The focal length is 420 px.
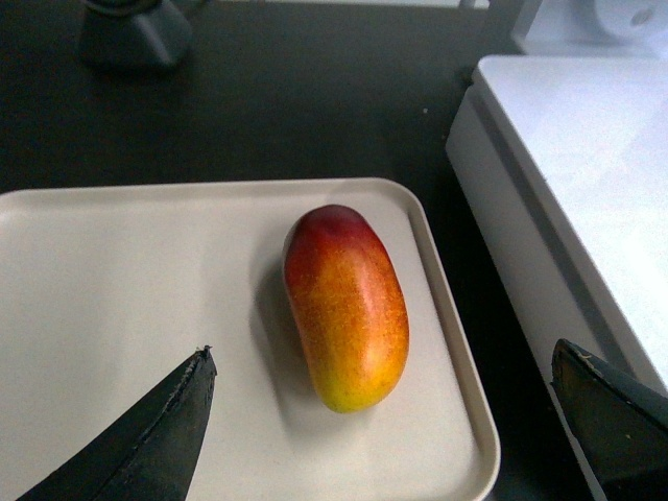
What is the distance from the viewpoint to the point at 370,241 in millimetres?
222

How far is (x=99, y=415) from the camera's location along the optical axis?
21.4 cm

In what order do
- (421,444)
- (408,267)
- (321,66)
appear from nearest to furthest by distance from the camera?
(421,444) < (408,267) < (321,66)

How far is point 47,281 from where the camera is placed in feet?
0.846

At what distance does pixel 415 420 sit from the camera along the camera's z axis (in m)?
0.225

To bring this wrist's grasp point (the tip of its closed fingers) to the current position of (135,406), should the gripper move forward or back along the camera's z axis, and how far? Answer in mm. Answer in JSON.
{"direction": "back", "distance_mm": 22}

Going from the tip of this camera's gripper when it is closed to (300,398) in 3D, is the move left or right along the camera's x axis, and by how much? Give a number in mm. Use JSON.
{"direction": "left", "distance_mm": 33}

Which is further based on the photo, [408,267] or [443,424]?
[408,267]

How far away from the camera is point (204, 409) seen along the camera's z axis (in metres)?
0.093

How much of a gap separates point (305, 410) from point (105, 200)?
202 mm

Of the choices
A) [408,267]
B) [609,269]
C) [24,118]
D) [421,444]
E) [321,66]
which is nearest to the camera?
[609,269]

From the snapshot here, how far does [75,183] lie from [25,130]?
80 millimetres

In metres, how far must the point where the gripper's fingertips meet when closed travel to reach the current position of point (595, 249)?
0.143

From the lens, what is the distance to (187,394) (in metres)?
0.083

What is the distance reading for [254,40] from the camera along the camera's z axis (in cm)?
45.2

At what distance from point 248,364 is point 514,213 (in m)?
0.176

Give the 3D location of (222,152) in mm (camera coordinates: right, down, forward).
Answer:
(-99, -87, 341)

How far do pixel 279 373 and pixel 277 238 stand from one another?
9.5 cm

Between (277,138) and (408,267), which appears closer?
(408,267)

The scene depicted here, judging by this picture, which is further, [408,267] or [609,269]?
[408,267]

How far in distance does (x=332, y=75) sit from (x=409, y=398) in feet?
1.083

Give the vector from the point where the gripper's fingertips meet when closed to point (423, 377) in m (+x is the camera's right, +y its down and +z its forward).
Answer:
(0.036, 0.044, 0.138)

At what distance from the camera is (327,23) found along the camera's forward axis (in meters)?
0.491

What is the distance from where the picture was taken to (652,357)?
0.160 metres

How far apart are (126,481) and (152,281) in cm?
21.7

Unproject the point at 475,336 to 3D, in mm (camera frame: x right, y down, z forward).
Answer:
(80, 47, 259)

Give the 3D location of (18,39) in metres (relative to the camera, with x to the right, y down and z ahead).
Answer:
(-0.318, -0.216, 0.409)
